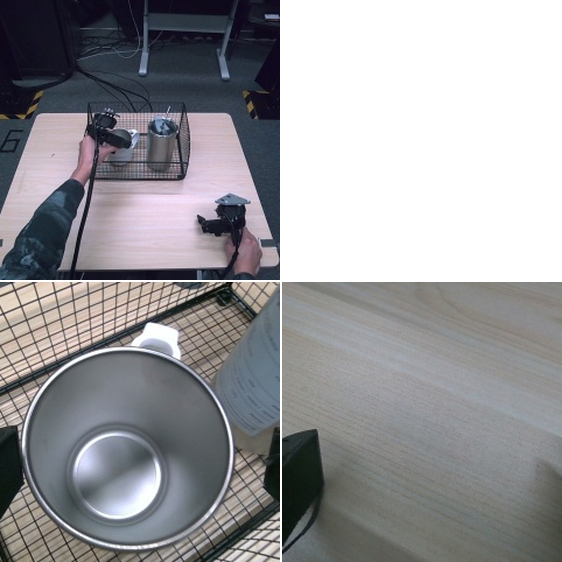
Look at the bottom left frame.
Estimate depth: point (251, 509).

21.0cm.

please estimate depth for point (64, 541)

18.5cm.

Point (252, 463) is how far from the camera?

22.4cm.

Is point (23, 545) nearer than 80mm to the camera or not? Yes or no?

No.

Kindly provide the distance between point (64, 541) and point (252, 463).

16.6cm.

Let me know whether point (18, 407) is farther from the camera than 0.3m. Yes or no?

No.

